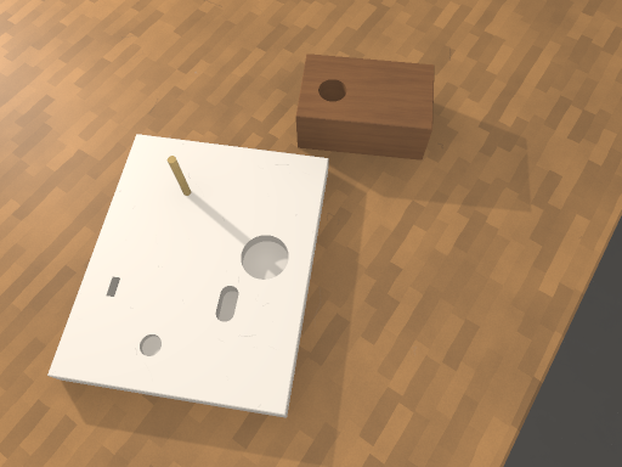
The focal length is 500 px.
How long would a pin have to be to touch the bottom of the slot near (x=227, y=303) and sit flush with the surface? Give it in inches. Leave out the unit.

0.4

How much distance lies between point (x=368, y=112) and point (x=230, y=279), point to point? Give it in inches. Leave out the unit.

5.0

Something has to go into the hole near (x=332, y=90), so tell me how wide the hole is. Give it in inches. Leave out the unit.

0.7

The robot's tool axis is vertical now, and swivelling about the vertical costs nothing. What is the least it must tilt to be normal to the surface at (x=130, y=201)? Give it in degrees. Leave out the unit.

0

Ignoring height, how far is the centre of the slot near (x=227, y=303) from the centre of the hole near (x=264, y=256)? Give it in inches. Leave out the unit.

1.3

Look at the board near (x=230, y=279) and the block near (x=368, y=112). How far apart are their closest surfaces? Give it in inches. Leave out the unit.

0.6

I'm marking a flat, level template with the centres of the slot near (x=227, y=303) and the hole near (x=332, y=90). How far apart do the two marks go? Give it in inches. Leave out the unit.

5.5

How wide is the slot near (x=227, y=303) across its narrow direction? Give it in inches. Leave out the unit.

0.4

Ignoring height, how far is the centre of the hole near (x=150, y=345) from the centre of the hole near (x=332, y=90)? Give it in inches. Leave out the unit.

7.0

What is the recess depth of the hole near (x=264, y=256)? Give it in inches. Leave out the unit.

0.3

